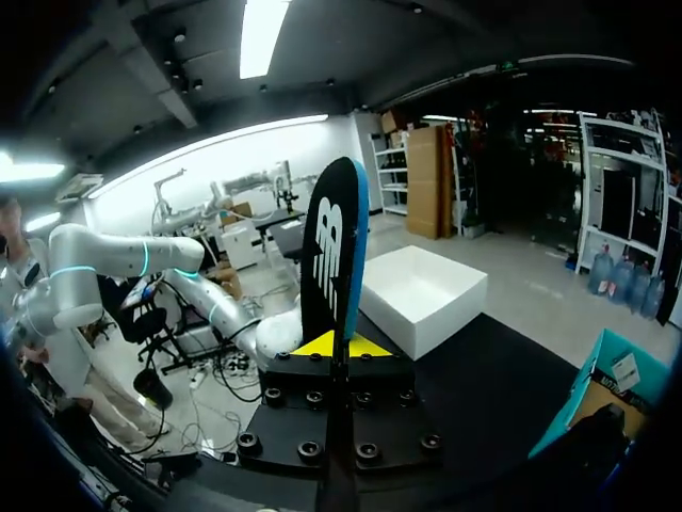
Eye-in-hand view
The spot at pixel (490, 116) — depth?
9 ft.
Which is closer to the camera if you compare the spot at pixel (177, 402) and the spot at pixel (272, 258)?
The closer one is the spot at pixel (177, 402).
So how far away from us is the spot at pixel (473, 201) in this picture?
Somewhere near 10 ft.
Guess how far the spot at pixel (427, 229) is from the lens.
Roughly 11 ft.
How far is the spot at pixel (177, 402) located from the spot at pixel (272, 258)?
9 ft or so.
From where this photo was taken, how far away is the spot at pixel (240, 197)?
Estimated at 13 ft.
what's the real distance the spot at pixel (473, 201) to the spot at pixel (490, 116)
They're about 6 ft apart.
Distance of the spot at pixel (273, 264) from the lens?
12 ft.
